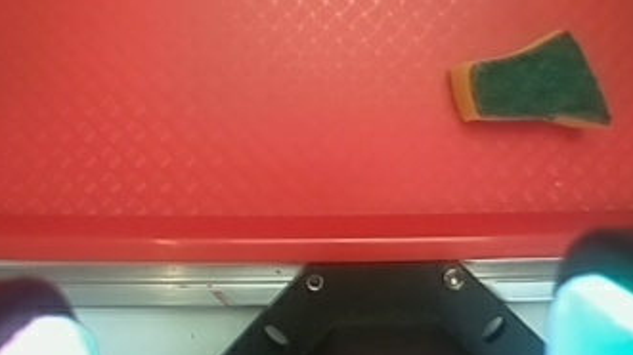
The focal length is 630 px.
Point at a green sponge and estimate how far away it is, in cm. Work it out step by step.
Pixel: (532, 86)
Opposite edges: (452, 80), (597, 80)
Span in the image = 597 - 452 = 145 px
Actual span: about 6.0 cm
Distance from the camera = focal length * actual span / span in the image = 630 * 6.0 / 145 = 26.1 cm
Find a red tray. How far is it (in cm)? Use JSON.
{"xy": [324, 208], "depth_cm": 28.4}
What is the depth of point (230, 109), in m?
0.285
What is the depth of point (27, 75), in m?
0.284
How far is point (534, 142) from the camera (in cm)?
28.7
